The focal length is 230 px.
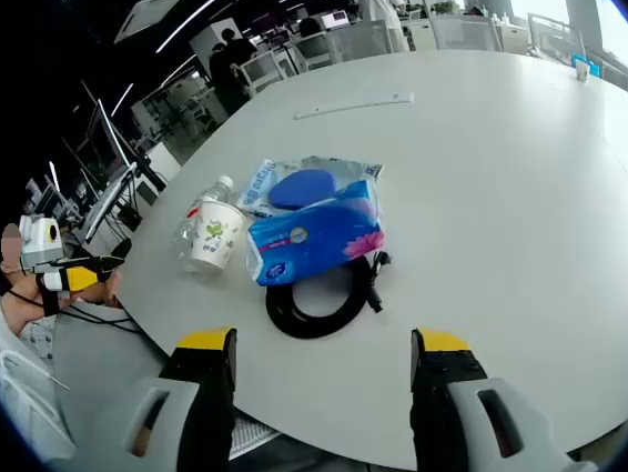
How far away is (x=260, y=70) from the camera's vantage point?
7.437 ft

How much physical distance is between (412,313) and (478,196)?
0.156 m

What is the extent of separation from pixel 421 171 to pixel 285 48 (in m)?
3.628

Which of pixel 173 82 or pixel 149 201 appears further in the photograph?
pixel 173 82

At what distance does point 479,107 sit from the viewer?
30.8 centimetres

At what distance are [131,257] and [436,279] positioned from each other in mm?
663

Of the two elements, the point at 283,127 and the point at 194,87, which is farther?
the point at 194,87

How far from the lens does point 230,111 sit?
3.210 meters

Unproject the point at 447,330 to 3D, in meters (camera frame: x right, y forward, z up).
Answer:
(0.108, 0.156, -0.078)

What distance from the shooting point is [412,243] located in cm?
21.9

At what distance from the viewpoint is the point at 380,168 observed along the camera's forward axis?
0.276m

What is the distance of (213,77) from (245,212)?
149.92 inches

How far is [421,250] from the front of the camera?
0.210m

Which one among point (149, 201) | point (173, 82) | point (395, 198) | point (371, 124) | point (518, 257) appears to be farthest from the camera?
point (173, 82)

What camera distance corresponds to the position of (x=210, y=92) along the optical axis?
130.76 inches

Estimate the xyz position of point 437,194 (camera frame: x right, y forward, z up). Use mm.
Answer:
(142, 240, 47)

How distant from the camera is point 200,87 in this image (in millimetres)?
3881

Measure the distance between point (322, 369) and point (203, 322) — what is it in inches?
6.60

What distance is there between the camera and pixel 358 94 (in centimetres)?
50.1

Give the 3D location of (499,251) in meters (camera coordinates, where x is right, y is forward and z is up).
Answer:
(0.176, 0.170, -0.016)

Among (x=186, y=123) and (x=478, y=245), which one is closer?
(x=478, y=245)

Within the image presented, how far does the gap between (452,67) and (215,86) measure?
145.73 inches

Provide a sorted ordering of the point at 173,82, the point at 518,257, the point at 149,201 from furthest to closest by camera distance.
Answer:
1. the point at 173,82
2. the point at 149,201
3. the point at 518,257
